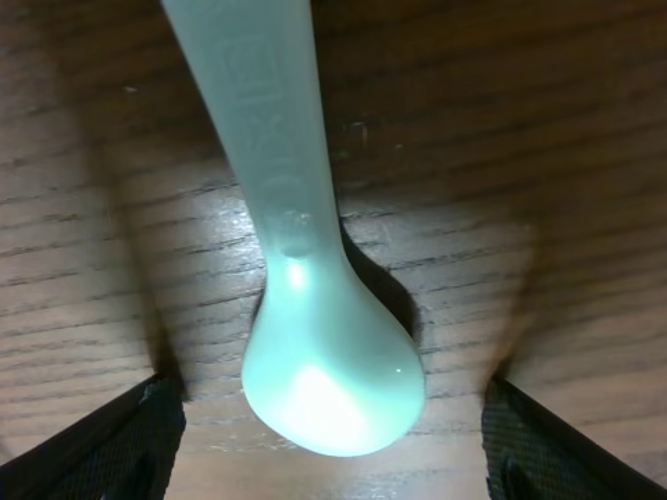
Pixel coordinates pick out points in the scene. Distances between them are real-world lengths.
distance from the spot at (189,181) to the spot at (530,343) is roughly 68 millimetres
The distance from the camera to the spot at (530,343) is 87 millimetres.
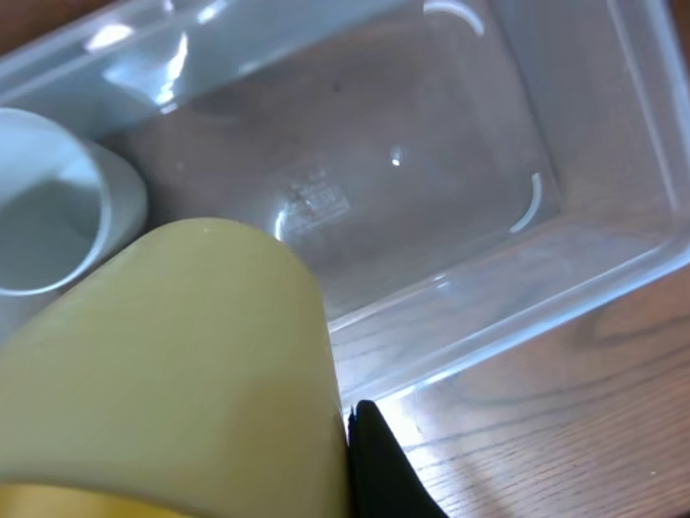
distance from the spot at (676,88) to the spot at (385,344) is roughly 197 millimetres
The distance from the camera to the spot at (558,307) is 204 millimetres.
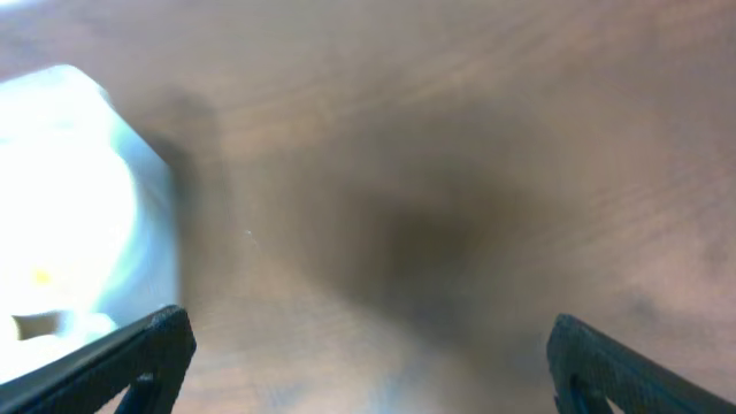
distance from the spot at (604,340) to the spot at (193,110) is roughly 353 millimetres
The distance from the camera to the spot at (193,110) is 340 millimetres.
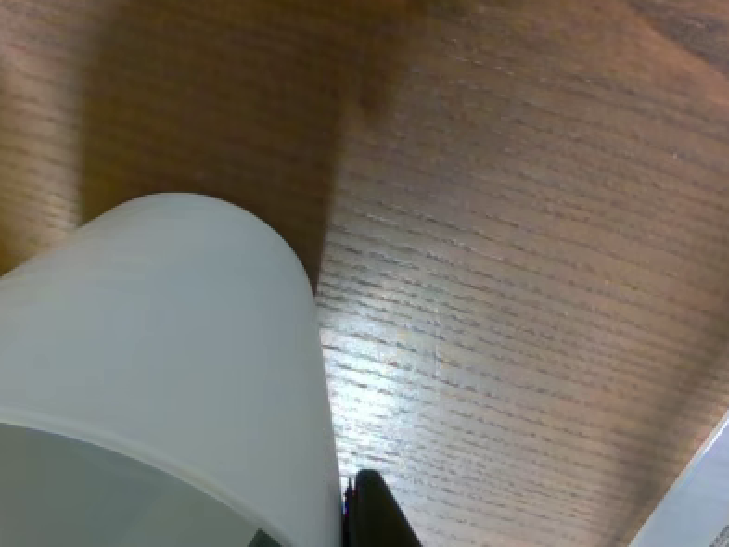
distance from the spot at (308,534) to the spot at (533,253) is roughly 91 millimetres
The distance from the camera to the spot at (711,234) is 137 millimetres.
